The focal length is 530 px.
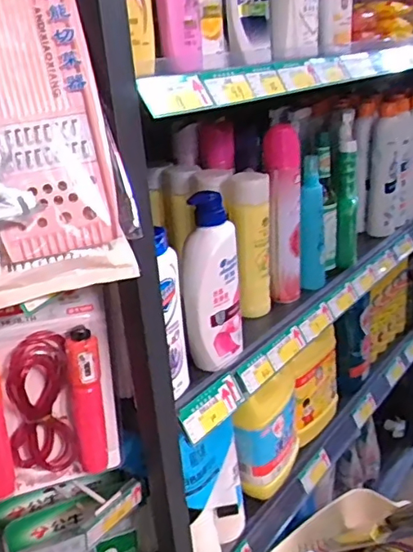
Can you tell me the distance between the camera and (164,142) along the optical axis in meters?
0.84

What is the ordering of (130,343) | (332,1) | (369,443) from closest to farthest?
1. (130,343)
2. (332,1)
3. (369,443)

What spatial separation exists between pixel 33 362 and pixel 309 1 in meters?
0.55

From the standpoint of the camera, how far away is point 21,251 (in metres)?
0.42

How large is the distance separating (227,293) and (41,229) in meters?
0.28

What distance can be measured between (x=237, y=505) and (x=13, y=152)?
1.929ft

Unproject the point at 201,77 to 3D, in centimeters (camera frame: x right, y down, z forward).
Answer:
(-0.5, -19.9, 53.6)

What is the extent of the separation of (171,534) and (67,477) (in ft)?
0.47

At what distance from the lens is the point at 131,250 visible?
18.69 inches

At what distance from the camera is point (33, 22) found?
0.42m

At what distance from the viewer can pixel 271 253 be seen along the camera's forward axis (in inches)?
31.54

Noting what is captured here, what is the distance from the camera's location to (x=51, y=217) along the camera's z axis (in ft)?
1.42

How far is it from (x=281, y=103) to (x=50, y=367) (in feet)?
2.22

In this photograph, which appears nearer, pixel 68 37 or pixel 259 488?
pixel 68 37

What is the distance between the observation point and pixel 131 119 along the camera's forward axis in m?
0.45

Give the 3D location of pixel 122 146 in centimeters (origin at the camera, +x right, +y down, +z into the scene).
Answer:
(-7.1, -10.9, 44.7)

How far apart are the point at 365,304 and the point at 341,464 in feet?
1.29

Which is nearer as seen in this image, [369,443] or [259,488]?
[259,488]

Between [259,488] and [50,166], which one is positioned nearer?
[50,166]

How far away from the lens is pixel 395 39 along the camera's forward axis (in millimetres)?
900

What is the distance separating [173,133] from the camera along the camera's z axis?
839 mm

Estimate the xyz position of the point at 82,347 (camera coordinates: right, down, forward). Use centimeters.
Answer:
(-12.6, 7.3, 54.1)

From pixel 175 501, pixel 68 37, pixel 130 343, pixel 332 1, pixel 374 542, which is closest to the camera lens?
pixel 68 37
